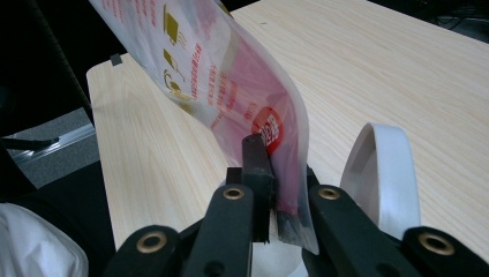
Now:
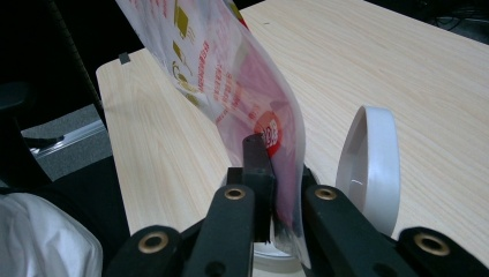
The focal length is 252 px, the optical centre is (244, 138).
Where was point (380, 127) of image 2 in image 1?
[390, 148]
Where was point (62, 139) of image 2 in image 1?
[57, 141]
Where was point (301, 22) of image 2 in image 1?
[300, 22]
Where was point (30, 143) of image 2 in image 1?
[24, 146]
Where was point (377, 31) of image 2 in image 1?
[379, 32]
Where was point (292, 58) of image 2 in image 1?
[290, 59]
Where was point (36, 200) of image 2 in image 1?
[16, 210]
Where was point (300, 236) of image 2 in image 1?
on the gripper
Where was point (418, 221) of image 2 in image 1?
hidden
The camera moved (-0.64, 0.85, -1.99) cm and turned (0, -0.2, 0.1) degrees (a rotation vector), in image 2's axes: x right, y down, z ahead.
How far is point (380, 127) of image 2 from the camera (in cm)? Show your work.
In image 1: (390, 148)
Lens distortion: small
Corrected for the turn = (390, 148) rotated by (0, 0.2, -0.1) degrees = (391, 148)
Shift in y = 148 - 127 = 21 px
Pixels from centre = 148 - 138 = 10 px
Depth = (focal length * move down - pixels from centre * move ahead) / shift = (252 * 0.85 - 10 * (-1.99)) / 21 = (214.2 - (-19.9)) / 21 = 234.1 / 21 = 11.1 cm
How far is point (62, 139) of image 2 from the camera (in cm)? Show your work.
In image 1: (57, 141)
Lens distortion: small
Corrected for the turn = (57, 141) rotated by (0, 0.2, -0.1) degrees = (58, 141)
Shift in x = 58 - 62 = -4 px, too small to triangulate
Estimated depth ~ 130.7 cm
